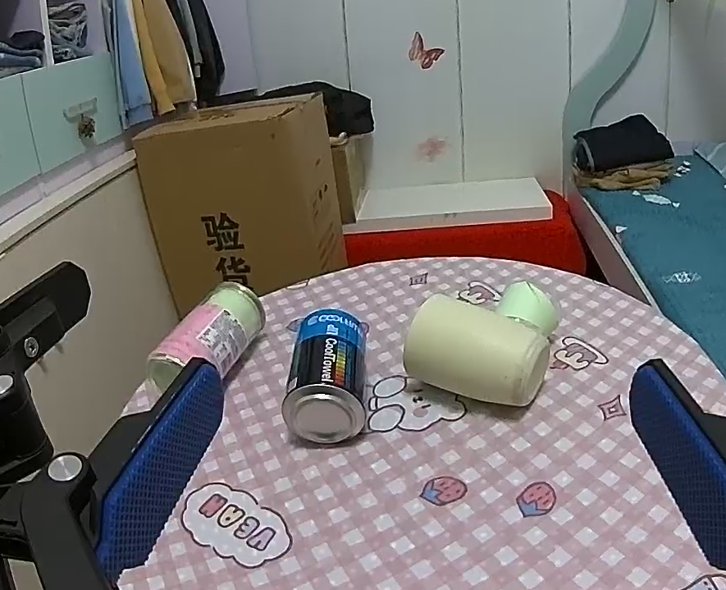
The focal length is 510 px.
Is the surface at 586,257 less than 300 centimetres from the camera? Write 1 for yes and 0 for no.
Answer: 1
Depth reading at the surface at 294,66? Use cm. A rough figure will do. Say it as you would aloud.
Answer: one hundred sixty-eight centimetres
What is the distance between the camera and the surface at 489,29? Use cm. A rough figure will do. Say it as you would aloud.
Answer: one hundred fifty-three centimetres
